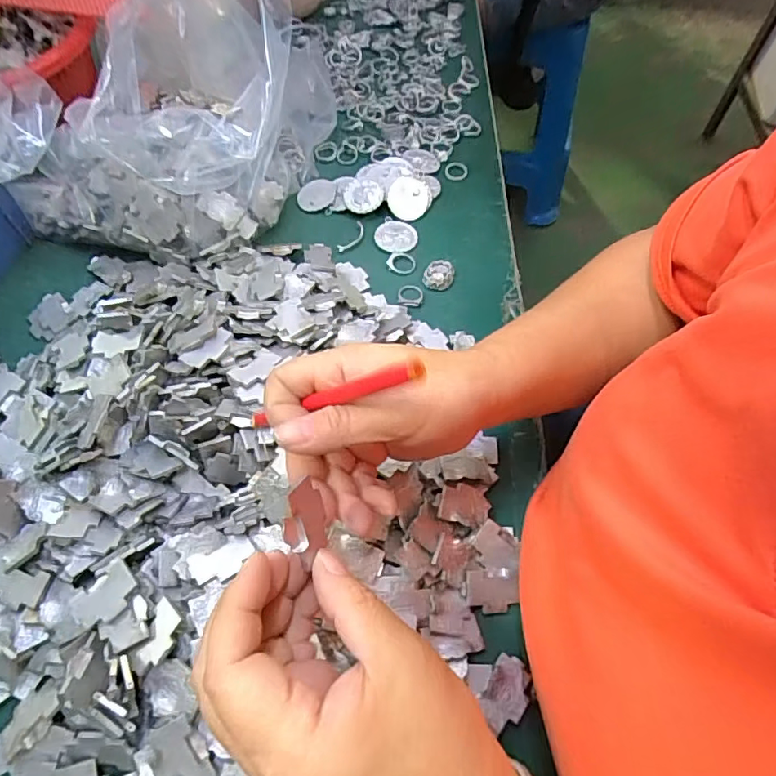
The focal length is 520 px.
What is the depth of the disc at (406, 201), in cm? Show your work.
Opposite edges: (386, 199), (432, 198)
True span ~ 4.3 cm
Span in pixels = sqrt((432 - 386)**2 + (199 - 198)**2) = 46 px
Depth = focal length * true span / span in pixels = 520 * 4.3 / 46 = 48.6 cm
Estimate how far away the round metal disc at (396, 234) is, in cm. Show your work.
Opposite edges: (373, 236), (418, 236)
True span ~ 4.0 cm
Span in pixels = 418 - 373 = 45 px
Depth = focal length * true span / span in pixels = 520 * 4.0 / 45 = 46.2 cm
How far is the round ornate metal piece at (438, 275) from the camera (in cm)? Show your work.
Opposite edges: (422, 276), (454, 276)
True span ~ 2.8 cm
Span in pixels = 454 - 422 = 32 px
Depth = focal length * true span / span in pixels = 520 * 2.8 / 32 = 45.5 cm
